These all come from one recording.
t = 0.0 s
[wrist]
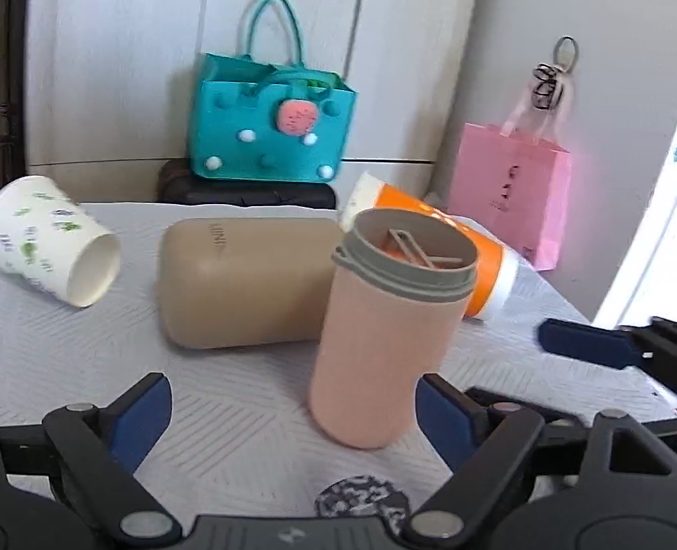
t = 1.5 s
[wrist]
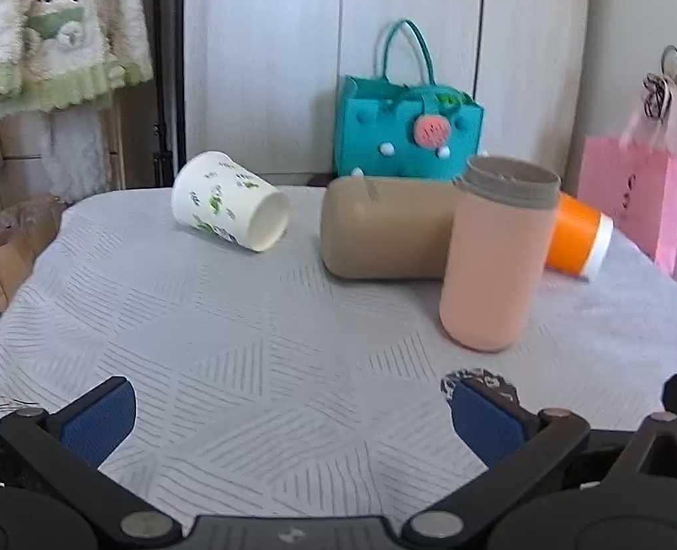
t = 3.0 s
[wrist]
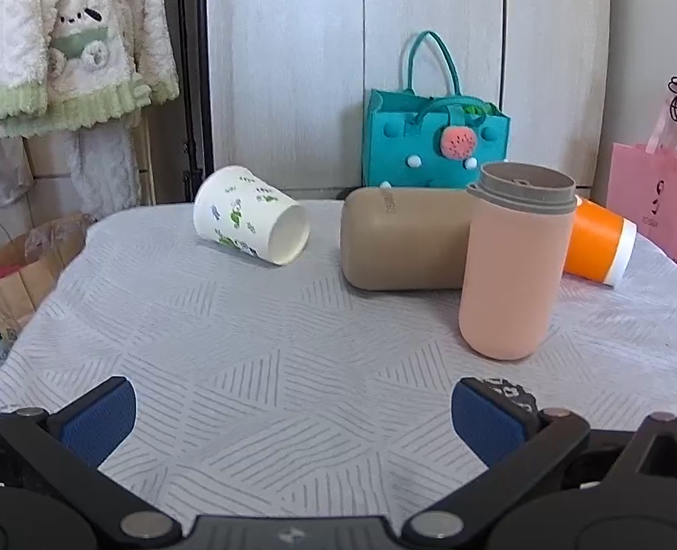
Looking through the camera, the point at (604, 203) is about 121.2cm away.
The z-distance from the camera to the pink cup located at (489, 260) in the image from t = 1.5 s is 27.7cm.
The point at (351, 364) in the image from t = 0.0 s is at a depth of 22.2cm.
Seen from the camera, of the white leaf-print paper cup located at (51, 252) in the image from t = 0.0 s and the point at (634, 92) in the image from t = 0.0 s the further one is the point at (634, 92) in the image from t = 0.0 s.
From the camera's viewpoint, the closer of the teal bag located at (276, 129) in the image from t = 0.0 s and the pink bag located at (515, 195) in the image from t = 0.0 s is the teal bag.
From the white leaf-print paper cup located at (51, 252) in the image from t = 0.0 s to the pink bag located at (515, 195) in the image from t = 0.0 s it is 94.9cm.
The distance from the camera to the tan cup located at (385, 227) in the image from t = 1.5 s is 33.8cm.
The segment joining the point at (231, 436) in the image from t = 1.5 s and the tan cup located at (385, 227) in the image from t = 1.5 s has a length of 17.8cm.
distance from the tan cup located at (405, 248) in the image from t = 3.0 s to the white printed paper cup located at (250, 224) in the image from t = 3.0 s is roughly 12.4cm
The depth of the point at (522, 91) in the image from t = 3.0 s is 112.2cm.
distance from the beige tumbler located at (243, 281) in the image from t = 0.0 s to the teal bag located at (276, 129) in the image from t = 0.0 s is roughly 67.0cm
